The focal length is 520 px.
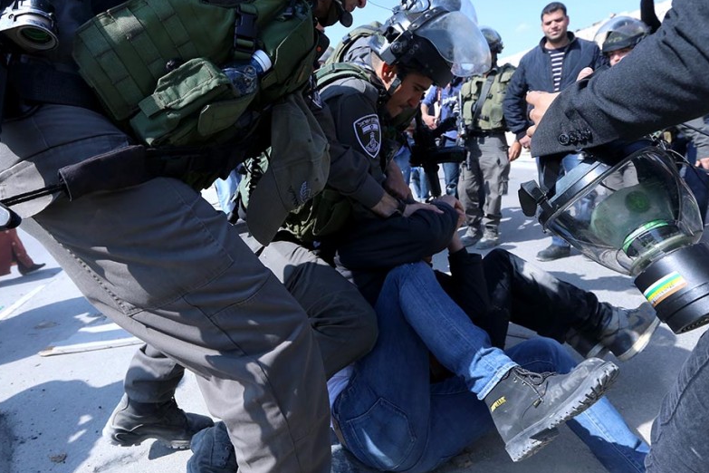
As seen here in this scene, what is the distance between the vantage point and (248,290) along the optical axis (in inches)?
41.7

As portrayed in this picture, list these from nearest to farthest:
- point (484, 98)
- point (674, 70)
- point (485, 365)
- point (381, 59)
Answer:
point (674, 70)
point (485, 365)
point (381, 59)
point (484, 98)

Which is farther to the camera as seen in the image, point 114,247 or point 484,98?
point 484,98

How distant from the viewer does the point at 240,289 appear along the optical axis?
105 cm

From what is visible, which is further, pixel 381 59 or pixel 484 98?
pixel 484 98

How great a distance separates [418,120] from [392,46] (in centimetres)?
65

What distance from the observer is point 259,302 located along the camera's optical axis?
1.07 meters

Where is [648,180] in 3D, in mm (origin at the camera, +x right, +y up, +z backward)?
(660, 126, -1168)

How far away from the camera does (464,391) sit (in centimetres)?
162

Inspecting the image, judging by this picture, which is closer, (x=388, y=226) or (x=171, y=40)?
(x=171, y=40)

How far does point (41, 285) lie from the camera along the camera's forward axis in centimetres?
408

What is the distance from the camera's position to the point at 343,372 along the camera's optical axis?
1694mm

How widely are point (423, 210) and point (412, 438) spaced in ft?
2.85

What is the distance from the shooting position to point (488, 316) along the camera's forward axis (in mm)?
1777

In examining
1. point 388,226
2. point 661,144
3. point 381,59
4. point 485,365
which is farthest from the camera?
point 381,59

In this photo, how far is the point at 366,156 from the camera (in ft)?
6.76

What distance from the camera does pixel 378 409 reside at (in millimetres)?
1503

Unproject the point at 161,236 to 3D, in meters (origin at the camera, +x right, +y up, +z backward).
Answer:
(-0.38, 0.00, -1.01)

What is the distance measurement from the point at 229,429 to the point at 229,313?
26 centimetres

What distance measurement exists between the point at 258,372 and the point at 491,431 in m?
0.98

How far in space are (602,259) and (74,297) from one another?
11.0ft

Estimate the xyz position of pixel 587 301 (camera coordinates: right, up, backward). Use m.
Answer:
(0.86, -0.24, -1.93)

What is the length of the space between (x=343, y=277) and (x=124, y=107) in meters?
1.03
